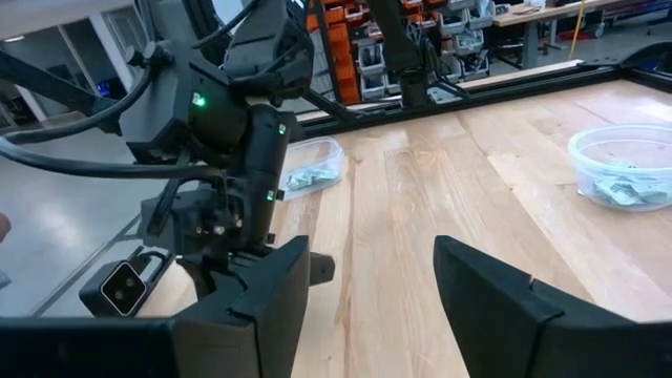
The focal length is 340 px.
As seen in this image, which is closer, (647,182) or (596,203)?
(647,182)

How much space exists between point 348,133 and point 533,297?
0.614 meters

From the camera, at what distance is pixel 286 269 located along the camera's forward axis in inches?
3.12

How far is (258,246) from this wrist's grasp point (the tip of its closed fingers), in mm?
181

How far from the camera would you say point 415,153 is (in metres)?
0.524

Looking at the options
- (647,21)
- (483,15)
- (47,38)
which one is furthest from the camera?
(47,38)

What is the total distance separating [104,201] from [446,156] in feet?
11.453

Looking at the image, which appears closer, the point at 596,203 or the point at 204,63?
the point at 204,63

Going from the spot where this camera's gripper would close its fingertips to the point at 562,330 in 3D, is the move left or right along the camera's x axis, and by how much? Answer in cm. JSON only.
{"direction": "right", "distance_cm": 2.5}

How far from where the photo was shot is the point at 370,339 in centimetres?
26.5

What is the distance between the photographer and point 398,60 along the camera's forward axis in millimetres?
609

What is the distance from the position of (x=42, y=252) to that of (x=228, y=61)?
3094mm

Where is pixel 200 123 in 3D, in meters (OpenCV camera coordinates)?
(-0.095, -0.046, 0.234)

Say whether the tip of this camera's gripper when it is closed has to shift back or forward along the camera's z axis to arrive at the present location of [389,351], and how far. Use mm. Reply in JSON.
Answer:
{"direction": "forward", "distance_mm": 144}

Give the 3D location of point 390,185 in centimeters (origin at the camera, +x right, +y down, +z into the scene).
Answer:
(7.1, -0.7, 46.1)

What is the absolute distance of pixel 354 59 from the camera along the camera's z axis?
234.0 cm

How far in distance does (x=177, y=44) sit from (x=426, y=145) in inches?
15.74

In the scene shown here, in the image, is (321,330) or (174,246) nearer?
(174,246)

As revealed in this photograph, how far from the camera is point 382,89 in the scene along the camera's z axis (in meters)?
2.110

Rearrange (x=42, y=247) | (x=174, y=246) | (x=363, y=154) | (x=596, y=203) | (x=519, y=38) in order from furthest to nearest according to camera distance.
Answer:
1. (x=42, y=247)
2. (x=519, y=38)
3. (x=363, y=154)
4. (x=596, y=203)
5. (x=174, y=246)

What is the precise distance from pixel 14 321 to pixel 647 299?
333 millimetres

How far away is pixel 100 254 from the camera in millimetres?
2286

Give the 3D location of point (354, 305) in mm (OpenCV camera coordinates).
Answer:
(15, 101, 297)

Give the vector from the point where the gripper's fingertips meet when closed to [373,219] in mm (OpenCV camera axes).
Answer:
(32, 16, 291)

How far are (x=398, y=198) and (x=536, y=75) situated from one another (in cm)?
44.4

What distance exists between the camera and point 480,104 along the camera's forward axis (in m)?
0.630

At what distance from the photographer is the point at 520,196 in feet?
1.222
